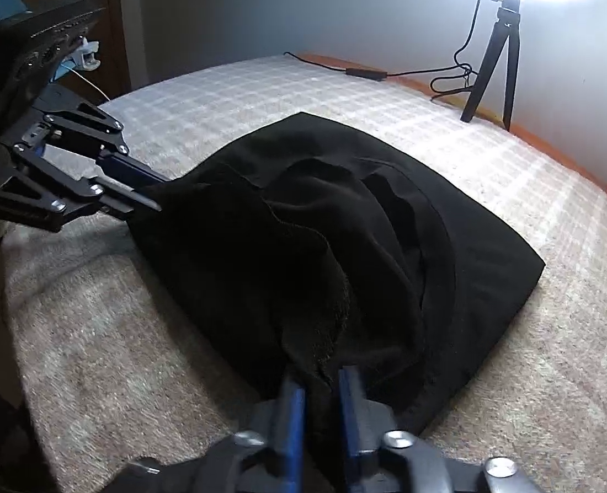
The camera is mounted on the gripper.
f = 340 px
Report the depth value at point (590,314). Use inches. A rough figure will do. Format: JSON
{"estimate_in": 7}
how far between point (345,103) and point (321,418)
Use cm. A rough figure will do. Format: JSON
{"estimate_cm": 39}
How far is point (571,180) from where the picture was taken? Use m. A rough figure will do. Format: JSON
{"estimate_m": 0.33}
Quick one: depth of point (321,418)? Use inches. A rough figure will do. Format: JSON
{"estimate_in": 4}
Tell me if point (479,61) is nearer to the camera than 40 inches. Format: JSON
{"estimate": true}
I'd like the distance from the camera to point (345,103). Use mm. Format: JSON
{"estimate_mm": 406}
